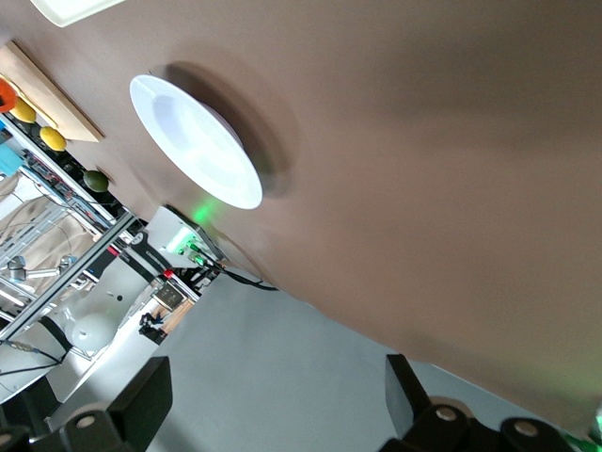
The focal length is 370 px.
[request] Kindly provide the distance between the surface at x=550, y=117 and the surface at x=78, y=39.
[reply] around 60.4 centimetres
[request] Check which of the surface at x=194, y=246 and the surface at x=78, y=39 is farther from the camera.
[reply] the surface at x=194, y=246
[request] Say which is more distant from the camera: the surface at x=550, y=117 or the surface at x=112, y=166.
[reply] the surface at x=112, y=166
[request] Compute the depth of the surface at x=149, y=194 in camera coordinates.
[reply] around 103.5 centimetres
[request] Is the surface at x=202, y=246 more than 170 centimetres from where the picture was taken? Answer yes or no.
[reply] no
